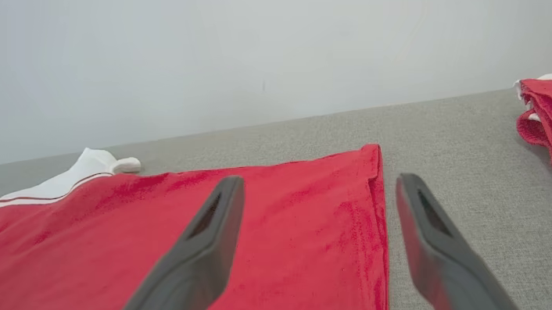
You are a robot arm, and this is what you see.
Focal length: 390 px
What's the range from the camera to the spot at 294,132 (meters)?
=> 0.443 m.
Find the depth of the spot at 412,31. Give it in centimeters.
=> 56.6 cm.
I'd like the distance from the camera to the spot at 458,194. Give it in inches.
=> 10.9 in.
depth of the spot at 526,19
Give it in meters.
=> 0.519 m.
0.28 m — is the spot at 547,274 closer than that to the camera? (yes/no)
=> Yes.
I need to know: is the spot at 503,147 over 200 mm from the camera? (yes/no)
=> Yes.
